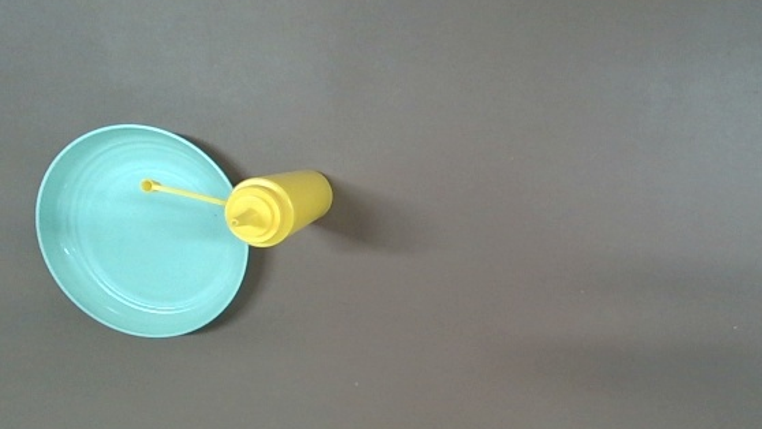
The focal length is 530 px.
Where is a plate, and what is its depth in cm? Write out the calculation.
Position in the image: (150, 263)
Edge pixels: (111, 125), (167, 336)
Size in pixels = sqrt((167 - 111)^2 + (336 - 125)^2) = 218 px
Actual size ≈ 19.9 cm
Distance from the camera = focal length * actual size / size in pixels = 530 * 19.9 / 218 = 48.4 cm
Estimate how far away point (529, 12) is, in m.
0.457
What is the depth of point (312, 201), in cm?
41.9
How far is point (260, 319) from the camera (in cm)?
52.4
